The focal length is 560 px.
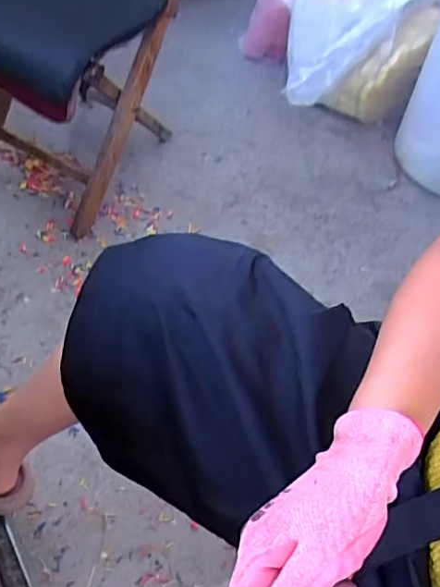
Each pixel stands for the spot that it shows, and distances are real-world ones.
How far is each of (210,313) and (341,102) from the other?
1118 millimetres

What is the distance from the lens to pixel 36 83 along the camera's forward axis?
0.990 meters

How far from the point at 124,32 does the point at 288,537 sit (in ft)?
3.026

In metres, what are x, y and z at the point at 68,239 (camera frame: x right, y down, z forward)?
(-0.315, -0.108, 1.177)

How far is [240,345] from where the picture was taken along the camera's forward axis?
1.632ft

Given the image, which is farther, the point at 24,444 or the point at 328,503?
the point at 24,444

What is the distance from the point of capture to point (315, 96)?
4.697 feet

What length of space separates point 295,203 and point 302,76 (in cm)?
30.7

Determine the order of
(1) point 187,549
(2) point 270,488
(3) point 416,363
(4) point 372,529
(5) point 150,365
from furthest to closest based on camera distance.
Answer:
(1) point 187,549 → (5) point 150,365 → (2) point 270,488 → (3) point 416,363 → (4) point 372,529

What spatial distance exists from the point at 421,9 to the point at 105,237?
0.864m

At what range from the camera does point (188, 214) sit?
1289 millimetres

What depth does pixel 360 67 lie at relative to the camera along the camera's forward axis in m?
1.405

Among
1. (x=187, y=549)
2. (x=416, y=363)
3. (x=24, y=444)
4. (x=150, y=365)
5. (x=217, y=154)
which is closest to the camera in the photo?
(x=416, y=363)

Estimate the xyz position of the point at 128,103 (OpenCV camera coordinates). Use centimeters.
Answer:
(-17.4, -35.3, 111.1)

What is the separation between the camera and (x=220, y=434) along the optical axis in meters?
0.522

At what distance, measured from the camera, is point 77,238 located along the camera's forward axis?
3.883 feet

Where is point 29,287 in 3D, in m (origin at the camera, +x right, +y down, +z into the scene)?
(-0.383, -0.011, 1.119)

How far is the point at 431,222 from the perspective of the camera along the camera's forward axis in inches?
53.68

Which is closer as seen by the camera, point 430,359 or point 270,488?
point 430,359

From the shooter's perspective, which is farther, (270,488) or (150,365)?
(150,365)

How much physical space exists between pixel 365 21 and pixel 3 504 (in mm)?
1263

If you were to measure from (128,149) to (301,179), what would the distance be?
41.8 centimetres

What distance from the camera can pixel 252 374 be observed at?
0.505 m
